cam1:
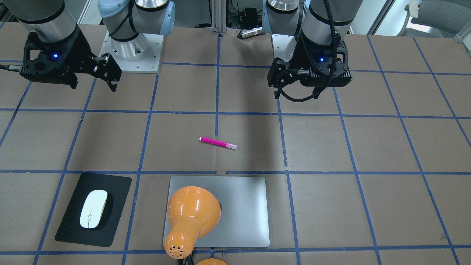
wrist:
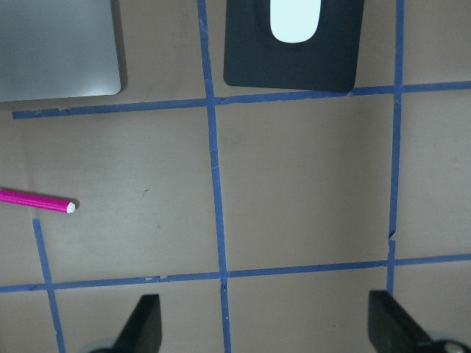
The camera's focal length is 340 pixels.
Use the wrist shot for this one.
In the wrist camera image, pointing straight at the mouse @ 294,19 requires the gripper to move up.
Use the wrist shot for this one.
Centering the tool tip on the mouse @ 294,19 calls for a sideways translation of 0.05 m to the right.
